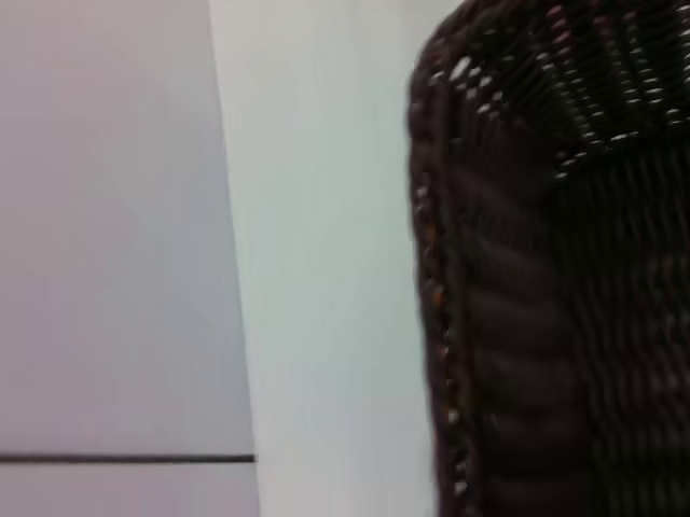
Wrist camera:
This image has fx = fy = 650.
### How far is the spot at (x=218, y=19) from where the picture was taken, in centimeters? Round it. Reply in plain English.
Looking through the camera, the spot at (x=218, y=19) is about 49 centimeters away.

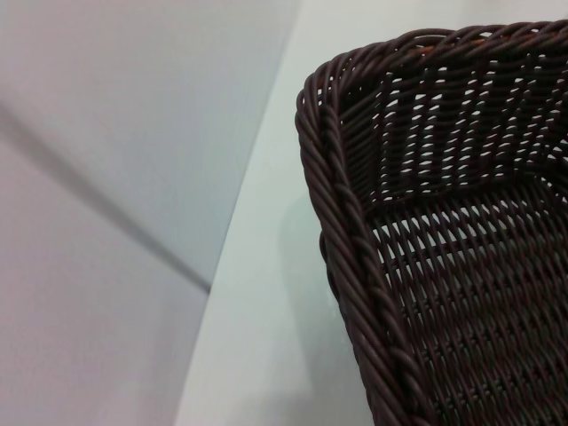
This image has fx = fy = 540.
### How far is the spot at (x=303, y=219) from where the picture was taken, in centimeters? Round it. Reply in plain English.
Looking through the camera, the spot at (x=303, y=219) is about 41 centimeters away.

